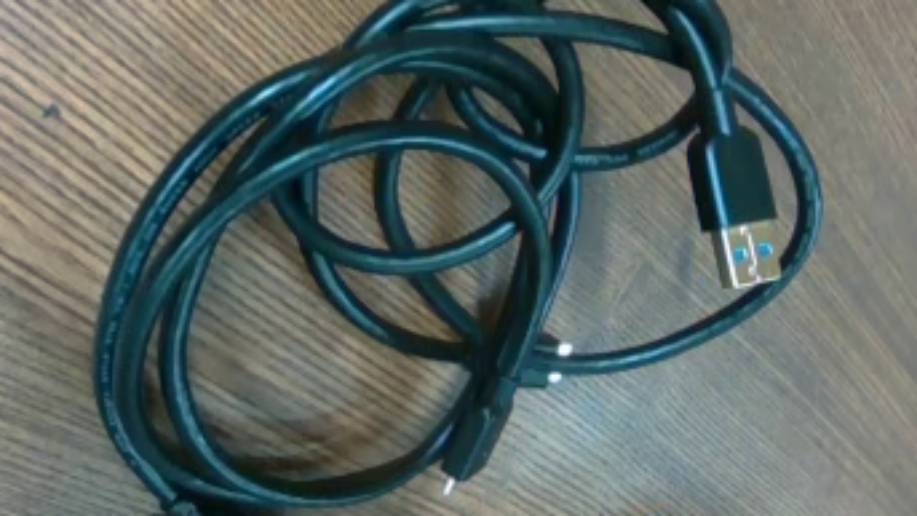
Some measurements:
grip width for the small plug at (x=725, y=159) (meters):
0.016
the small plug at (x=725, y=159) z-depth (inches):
6.8
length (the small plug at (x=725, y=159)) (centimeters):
3.0
